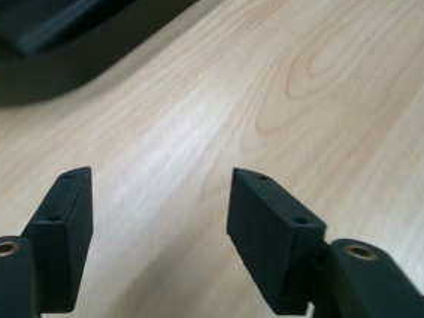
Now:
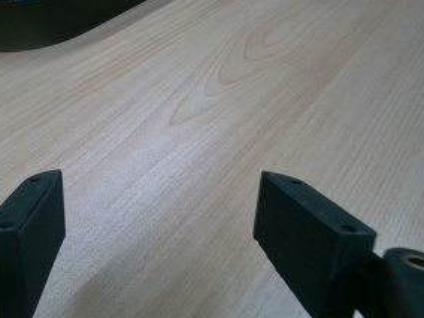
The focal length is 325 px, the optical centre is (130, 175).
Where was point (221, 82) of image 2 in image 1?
[260, 133]
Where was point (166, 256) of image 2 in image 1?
out of view
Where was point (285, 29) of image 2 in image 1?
[336, 49]
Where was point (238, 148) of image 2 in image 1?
hidden
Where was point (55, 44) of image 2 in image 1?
[72, 92]
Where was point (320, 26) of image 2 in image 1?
[380, 40]
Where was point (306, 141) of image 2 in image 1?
[365, 211]
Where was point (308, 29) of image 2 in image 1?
[364, 46]
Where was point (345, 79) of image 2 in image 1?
[414, 118]
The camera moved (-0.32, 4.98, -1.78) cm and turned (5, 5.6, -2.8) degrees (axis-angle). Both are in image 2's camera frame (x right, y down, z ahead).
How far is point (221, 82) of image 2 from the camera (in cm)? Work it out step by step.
Match in image 1: (260, 133)
Lens distortion: small
Without the rotation = (260, 133) rotated by (-5, -5.6, 2.8) degrees = (225, 168)
Shift in y = 168 - 82 = 86 px
Pixels from centre = 168 - 175 = -7 px
Depth = (focal length * move down - pixels from centre * move ahead) / shift = (325 * 4.98 - (-7) * (-1.78)) / 86 = (1618.5 - 12.46) / 86 = 1606.04 / 86 = 18.7 cm
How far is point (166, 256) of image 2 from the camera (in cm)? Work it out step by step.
Match in image 1: out of view, so can't triangulate
Depth by eye ≈ 12.6 cm
